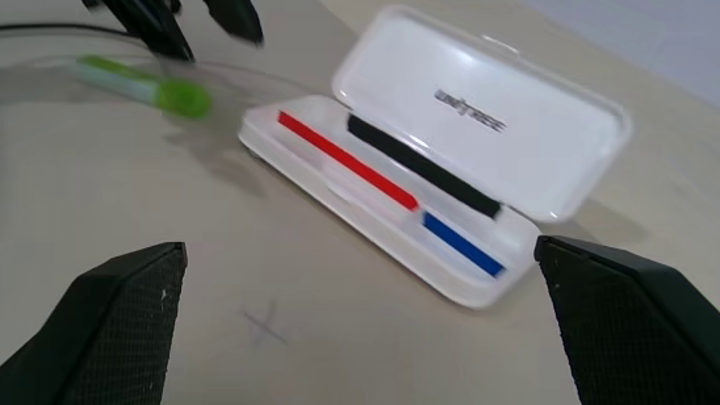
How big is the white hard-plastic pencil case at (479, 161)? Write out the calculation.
Actual size ≈ 19.1 cm
Edges: (345, 61), (559, 221)
Size in the image = √((559 − 345)² + (221 − 61)²) = 267 px
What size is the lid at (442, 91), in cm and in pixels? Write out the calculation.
Actual size ≈ 19.3 cm
Edges: (357, 46), (600, 175)
Size in the image = √((600 − 357)² + (175 − 46)²) = 275 px
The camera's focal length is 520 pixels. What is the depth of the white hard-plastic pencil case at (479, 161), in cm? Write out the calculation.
Distance from the camera = focal length × actual size ÷ size in the image = 520 × 19.1 ÷ 267 = 37.2 cm
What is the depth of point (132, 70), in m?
0.396
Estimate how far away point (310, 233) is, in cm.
31.1
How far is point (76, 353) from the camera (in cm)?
6.1
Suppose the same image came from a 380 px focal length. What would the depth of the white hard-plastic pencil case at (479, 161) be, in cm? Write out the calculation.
Distance from the camera = focal length × actual size ÷ size in the image = 380 × 19.1 ÷ 267 = 27.2 cm
